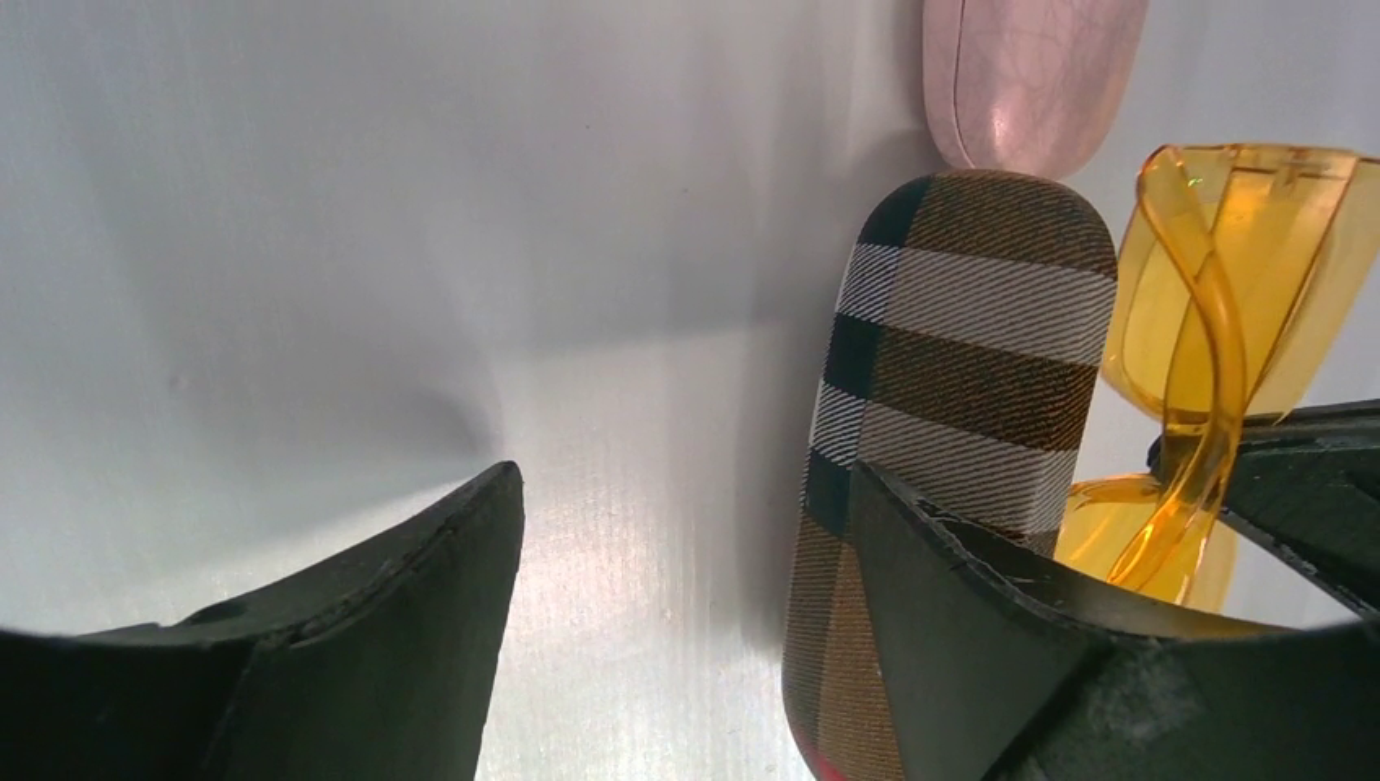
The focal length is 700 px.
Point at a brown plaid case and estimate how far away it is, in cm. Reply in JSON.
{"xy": [980, 280], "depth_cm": 13.3}
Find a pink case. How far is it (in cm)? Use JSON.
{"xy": [1027, 57], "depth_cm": 15.4}
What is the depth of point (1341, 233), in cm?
14.1
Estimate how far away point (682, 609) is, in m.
0.19
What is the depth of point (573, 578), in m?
0.17
